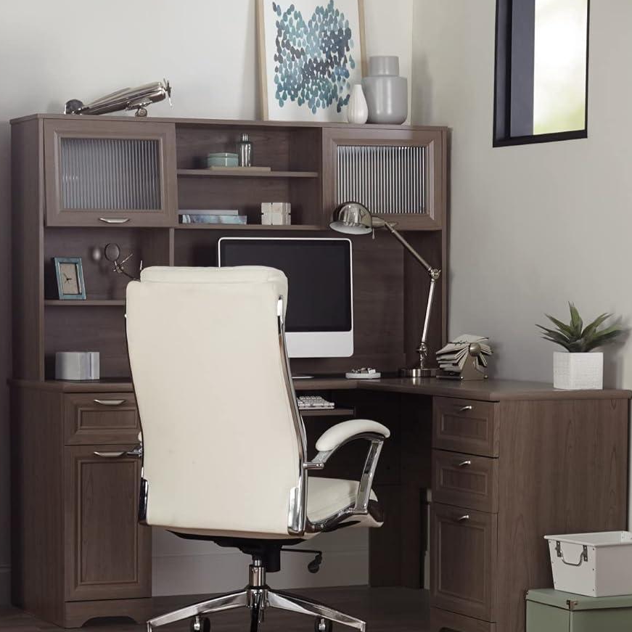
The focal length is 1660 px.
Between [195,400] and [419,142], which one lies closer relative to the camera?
[195,400]

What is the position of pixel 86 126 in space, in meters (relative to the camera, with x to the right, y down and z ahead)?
(-0.86, -0.71, 6.22)

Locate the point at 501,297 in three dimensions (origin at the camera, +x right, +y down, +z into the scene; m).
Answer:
(0.72, -0.07, 6.48)

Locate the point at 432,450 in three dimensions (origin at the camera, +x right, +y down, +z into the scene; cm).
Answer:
(42, 48, 590)

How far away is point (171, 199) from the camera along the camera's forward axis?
6332mm

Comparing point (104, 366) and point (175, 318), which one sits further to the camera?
point (104, 366)

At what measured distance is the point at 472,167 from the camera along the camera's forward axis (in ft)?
21.9

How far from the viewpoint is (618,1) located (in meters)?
5.82

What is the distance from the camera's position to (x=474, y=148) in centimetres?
668

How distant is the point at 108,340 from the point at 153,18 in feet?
4.33

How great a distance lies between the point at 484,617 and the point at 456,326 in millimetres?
1626

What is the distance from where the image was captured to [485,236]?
21.6 ft

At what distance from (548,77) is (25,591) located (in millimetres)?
2830

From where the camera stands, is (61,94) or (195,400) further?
(61,94)

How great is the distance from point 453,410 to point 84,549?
1412 millimetres

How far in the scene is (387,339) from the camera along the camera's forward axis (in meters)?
6.99

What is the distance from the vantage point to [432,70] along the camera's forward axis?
23.0ft

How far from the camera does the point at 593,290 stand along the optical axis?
234 inches

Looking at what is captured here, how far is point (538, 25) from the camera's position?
6558mm

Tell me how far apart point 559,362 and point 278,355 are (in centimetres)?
120

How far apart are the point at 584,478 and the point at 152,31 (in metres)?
2.57
